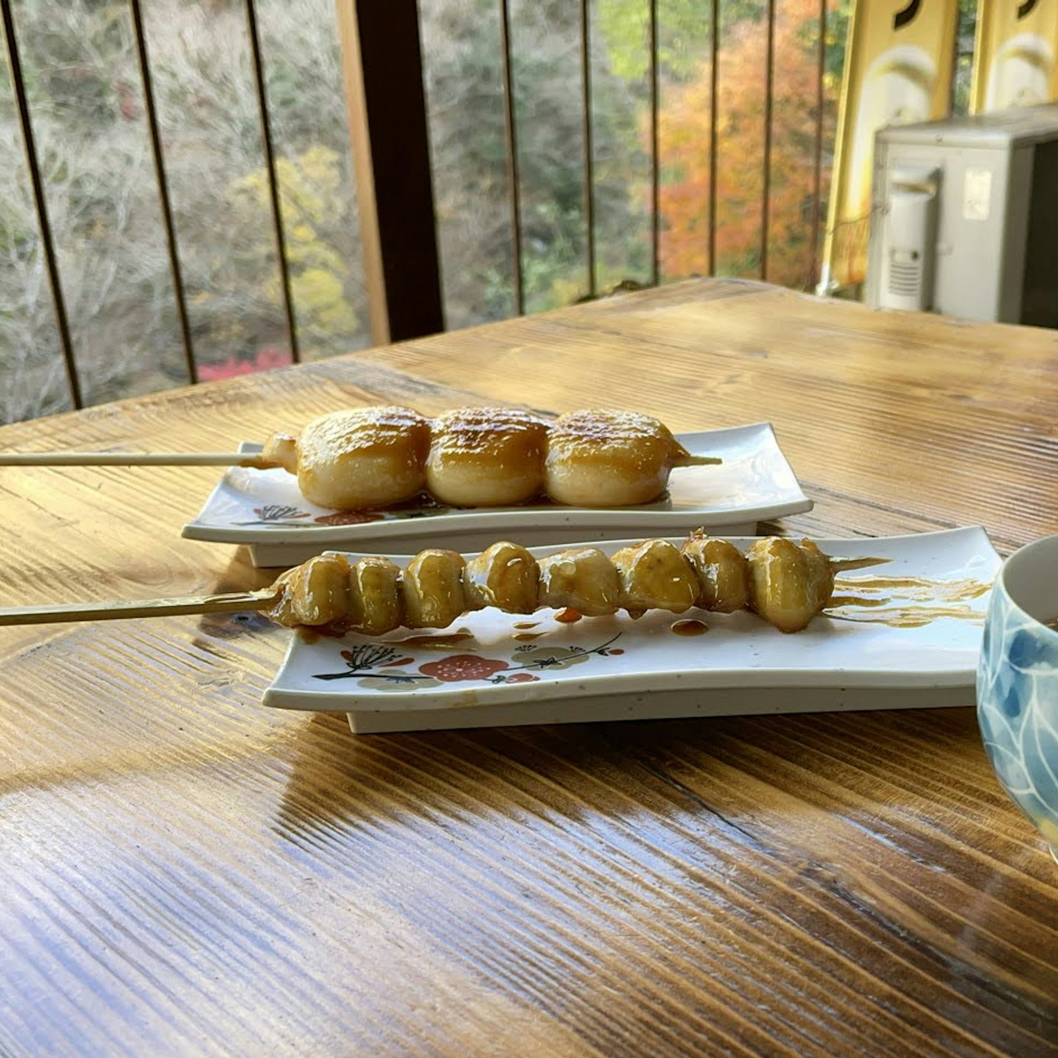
Prompt: How far into the scene is the bamboo skewer near (138, 459), counting from the camera in metres? Answer in a sentence.
Response: I'd say 0.498 metres.

Prompt: Give me the longest visible dimension of the white rectangular plate near (665, 658). Measure in metres. Answer in a sentence.
Response: I make the white rectangular plate near (665, 658) about 0.157 metres.

Prompt: For this photo, is the dango skewer near (429, 457) or the white rectangular plate near (665, 658) closer to the camera? Tell me briefly.
Response: The white rectangular plate, by the look of it.

